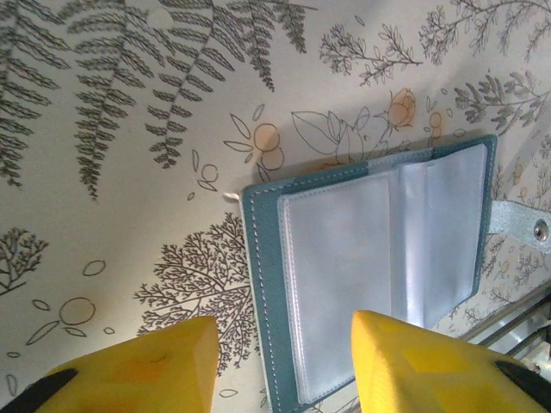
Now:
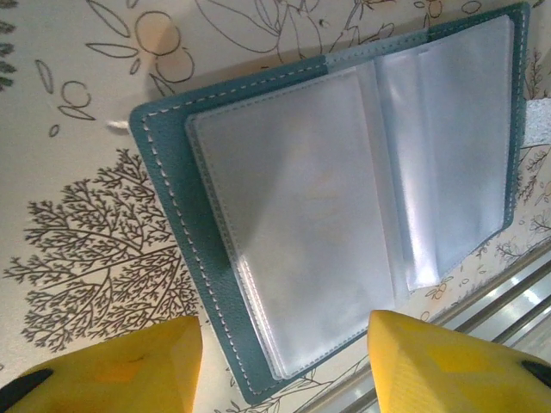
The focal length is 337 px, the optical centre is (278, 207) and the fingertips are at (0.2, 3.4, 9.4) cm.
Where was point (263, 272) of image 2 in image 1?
[307, 313]
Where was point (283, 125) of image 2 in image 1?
[337, 207]
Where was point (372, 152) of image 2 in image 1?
[390, 231]
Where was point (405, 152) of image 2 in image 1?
[410, 233]
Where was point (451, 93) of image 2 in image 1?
[445, 194]
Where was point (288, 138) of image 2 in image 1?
[339, 216]
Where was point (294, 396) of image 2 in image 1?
out of view
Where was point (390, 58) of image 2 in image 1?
[409, 167]
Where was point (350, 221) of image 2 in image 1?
[370, 280]
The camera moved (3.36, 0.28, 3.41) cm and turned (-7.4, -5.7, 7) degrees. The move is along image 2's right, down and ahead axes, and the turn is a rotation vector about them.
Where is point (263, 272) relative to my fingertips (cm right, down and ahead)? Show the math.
Match in image 1: (307, 313)
Lens distortion: small
With the camera's turn undone = (307, 313) rotated by (7.4, 5.7, -7) degrees = (350, 262)
Parallax in x = 350 - 263 = 87 px
Pixels from centre = 350 - 278 = 72 px
Depth = (focal length × move right - pixels from centre × move ahead) / parallax = (337 × 3.36 - 72 × 3.41) / 87 = (1132.32 - 245.52) / 87 = 886.8 / 87 = 10.2 cm
Right of the camera = (x - centre x) × depth / focal length = (263 - 278) × 10.2 / 337 = -0.5 cm
Down from the camera = (y - centre y) × depth / focal length = (272 - 207) × 10.2 / 337 = 2.0 cm
From the fingertips = (right, down, depth) - fingertips = (-0.5, 2.0, 10.2) - (0.2, 3.4, 9.4) = (-0.7, -1.4, 0.8) cm
Between the fingers? maybe
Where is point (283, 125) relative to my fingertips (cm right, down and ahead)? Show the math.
Match in image 1: (337, 207)
Lens distortion: small
With the camera's turn undone = (337, 207) rotated by (7.4, 5.7, -7) degrees = (370, 153)
Parallax in x = 370 - 283 = 87 px
Pixels from centre = 370 - 278 = 92 px
Depth = (focal length × move right - pixels from centre × move ahead) / parallax = (337 × 3.36 - 92 × 3.41) / 87 = (1132.32 - 313.72) / 87 = 818.6 / 87 = 9.4 cm
Right of the camera = (x - centre x) × depth / focal length = (283 - 278) × 9.4 / 337 = 0.1 cm
Down from the camera = (y - centre y) × depth / focal length = (125 - 207) × 9.4 / 337 = -2.3 cm
From the fingertips = (right, down, depth) - fingertips = (0.1, -2.3, 9.4) - (0.2, 3.4, 9.4) = (-0.1, -5.7, 0.0) cm
Between the fingers? no
